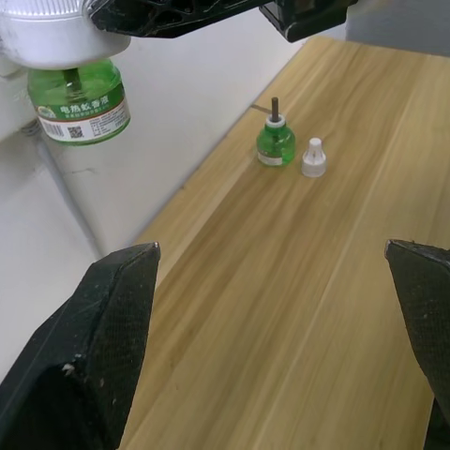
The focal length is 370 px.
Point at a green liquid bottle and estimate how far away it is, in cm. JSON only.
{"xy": [79, 100], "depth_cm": 17.2}
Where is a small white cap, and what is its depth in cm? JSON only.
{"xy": [314, 157], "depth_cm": 40.7}
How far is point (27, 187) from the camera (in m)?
0.253
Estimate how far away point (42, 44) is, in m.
0.138
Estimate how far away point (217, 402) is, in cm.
26.8
